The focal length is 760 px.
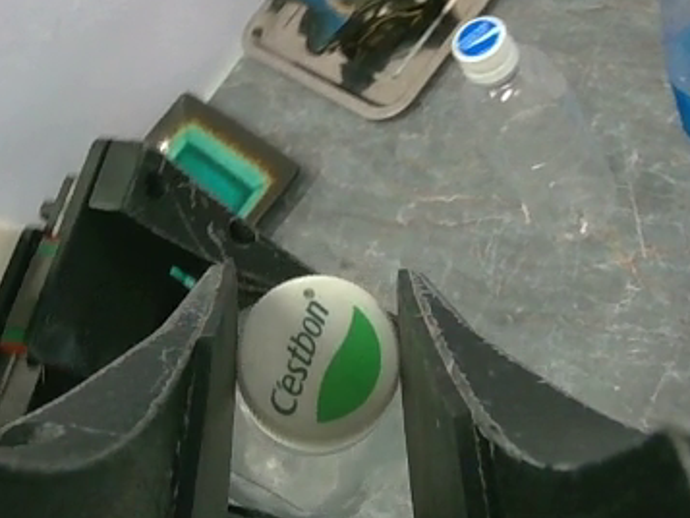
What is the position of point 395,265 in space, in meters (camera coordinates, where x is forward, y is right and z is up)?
(0.620, 0.041, -0.004)

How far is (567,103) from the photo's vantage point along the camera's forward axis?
433mm

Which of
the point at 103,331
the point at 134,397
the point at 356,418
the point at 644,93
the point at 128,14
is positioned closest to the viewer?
the point at 134,397

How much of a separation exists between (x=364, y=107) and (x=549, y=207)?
219 millimetres

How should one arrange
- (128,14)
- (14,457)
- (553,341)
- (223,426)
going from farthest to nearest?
(128,14) > (553,341) > (223,426) > (14,457)

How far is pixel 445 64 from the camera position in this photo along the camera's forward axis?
0.67 metres

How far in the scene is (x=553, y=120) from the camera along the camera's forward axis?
428 millimetres

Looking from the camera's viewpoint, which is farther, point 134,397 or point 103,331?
point 103,331

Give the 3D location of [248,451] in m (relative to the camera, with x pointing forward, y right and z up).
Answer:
(0.194, -0.024, -0.048)

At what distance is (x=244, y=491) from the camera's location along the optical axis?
20.4 centimetres

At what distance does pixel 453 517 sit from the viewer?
0.294 feet

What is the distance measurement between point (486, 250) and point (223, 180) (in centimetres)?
28.2

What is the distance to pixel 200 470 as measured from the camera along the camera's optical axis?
3.82 inches

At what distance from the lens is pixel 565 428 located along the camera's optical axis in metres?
0.08

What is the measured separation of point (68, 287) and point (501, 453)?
6.06 inches

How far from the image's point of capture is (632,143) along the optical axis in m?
0.56

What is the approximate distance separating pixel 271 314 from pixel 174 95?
0.76 m

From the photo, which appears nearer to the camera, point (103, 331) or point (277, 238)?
point (103, 331)

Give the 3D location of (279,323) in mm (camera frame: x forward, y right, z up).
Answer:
(146, -13, -12)

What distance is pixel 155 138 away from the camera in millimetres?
799

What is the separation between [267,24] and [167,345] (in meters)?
0.76

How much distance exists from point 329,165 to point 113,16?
0.961ft

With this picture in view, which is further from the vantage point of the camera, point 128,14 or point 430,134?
point 128,14
